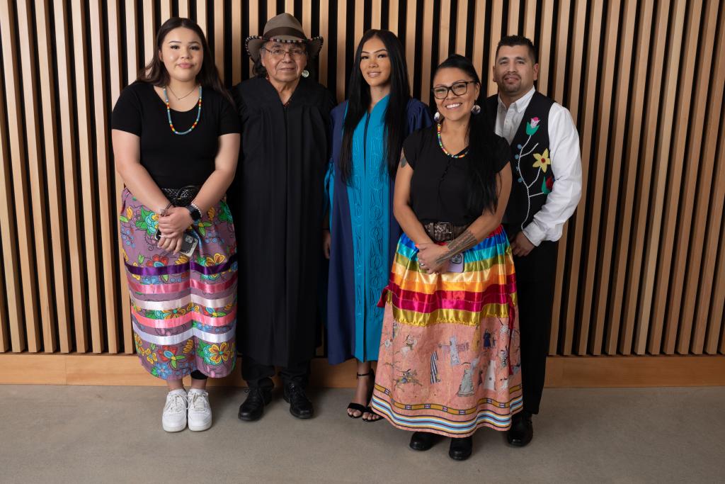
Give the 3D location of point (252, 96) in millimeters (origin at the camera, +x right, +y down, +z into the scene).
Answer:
(-498, -660, 2732)

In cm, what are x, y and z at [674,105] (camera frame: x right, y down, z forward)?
(162, -71, 314)

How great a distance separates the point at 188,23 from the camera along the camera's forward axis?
2514 millimetres

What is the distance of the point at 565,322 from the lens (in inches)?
132

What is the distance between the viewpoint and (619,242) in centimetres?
327

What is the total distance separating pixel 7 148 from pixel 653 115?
3.30 meters

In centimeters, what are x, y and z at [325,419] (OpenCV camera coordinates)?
(-18, 85, 291)

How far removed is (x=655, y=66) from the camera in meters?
3.08

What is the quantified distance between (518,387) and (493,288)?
19.6 inches

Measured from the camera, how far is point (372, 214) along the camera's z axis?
2.71 m

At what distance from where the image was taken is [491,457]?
2598 mm

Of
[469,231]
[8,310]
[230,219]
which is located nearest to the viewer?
[469,231]

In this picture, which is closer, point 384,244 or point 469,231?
point 469,231

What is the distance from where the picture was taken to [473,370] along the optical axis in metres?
2.43

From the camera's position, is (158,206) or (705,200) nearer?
(158,206)

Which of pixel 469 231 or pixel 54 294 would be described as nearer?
pixel 469 231

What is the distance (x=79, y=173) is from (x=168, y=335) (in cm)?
110

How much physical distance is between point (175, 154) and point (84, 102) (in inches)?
31.5

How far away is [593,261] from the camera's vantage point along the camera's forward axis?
3.26m

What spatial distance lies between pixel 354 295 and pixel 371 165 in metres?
0.62

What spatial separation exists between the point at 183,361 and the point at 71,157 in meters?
1.19

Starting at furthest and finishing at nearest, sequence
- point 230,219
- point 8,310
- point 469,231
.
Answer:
point 8,310 → point 230,219 → point 469,231

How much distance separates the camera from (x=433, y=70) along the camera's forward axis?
10.3 ft
